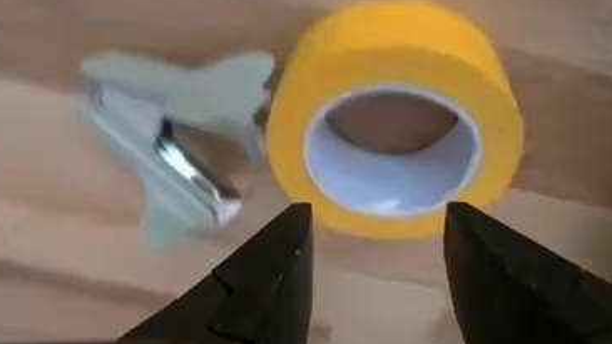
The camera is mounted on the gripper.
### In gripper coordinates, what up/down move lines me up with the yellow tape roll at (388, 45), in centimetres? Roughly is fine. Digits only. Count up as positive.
3

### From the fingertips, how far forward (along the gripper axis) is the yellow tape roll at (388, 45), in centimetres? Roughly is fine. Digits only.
2

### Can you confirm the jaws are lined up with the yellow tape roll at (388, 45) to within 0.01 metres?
No

